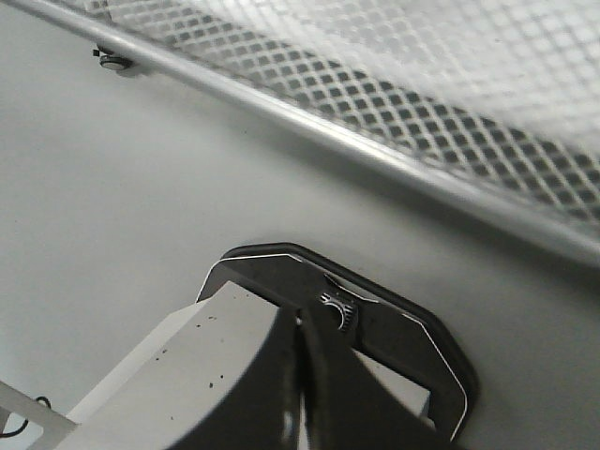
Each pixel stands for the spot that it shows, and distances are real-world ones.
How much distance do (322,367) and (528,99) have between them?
150 millimetres

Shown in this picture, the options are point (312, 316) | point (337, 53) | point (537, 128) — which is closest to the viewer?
point (312, 316)

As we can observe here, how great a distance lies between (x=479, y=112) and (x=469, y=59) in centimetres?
2.2

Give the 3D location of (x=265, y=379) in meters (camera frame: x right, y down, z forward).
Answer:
(-0.005, 0.028, 0.079)

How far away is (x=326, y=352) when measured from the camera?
87 millimetres

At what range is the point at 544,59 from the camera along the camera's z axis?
0.179 metres

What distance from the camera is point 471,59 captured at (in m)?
0.188

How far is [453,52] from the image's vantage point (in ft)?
0.622

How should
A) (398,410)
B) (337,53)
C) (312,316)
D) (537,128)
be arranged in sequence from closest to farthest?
(398,410) < (312,316) < (537,128) < (337,53)

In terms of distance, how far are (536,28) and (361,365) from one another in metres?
0.160

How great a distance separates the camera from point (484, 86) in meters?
0.187

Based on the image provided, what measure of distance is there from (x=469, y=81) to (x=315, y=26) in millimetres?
73

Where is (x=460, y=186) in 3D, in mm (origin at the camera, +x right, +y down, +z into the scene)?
(71, -12, 202)

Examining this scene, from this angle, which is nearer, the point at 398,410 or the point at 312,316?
the point at 398,410

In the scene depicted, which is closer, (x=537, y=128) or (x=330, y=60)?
(x=537, y=128)

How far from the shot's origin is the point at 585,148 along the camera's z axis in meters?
0.180

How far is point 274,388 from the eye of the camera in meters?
0.076

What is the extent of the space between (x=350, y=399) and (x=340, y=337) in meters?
0.023

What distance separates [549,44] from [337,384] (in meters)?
0.165

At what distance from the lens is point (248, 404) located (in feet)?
0.236

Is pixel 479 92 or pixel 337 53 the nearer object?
pixel 479 92

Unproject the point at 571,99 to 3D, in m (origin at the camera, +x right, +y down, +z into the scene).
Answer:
(0.104, -0.043, 0.177)

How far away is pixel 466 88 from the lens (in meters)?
0.189
